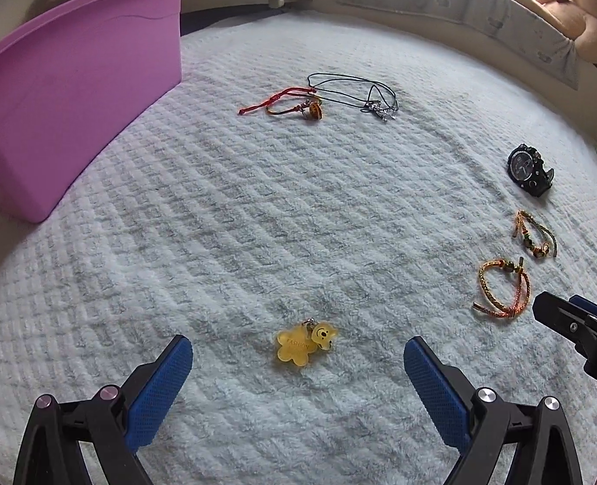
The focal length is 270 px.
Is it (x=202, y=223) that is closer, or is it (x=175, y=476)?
(x=175, y=476)

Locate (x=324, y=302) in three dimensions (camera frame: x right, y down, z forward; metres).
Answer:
(0.014, 0.033, 0.144)

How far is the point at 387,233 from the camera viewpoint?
0.569 feet

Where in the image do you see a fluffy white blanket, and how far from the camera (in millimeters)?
[254, 233], 170 millimeters

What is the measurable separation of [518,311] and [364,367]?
0.130 metres

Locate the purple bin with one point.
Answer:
(59, 89)

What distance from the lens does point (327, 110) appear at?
0.268 m

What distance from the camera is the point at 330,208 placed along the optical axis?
0.185m

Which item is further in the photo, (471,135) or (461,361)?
(471,135)

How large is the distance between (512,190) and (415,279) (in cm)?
19.7

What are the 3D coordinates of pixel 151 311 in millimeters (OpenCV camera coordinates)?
(-86, 39, 134)

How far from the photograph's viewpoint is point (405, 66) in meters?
0.405

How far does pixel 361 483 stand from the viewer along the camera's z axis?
0.288 feet

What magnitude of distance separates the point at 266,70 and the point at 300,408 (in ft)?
1.334

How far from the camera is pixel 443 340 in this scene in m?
0.132

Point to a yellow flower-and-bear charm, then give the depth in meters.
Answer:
(304, 342), 0.129 meters

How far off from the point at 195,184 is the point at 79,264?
111mm

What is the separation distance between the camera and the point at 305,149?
0.224 meters

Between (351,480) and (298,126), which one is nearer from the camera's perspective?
(351,480)

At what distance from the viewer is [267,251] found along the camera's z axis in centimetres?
16.2
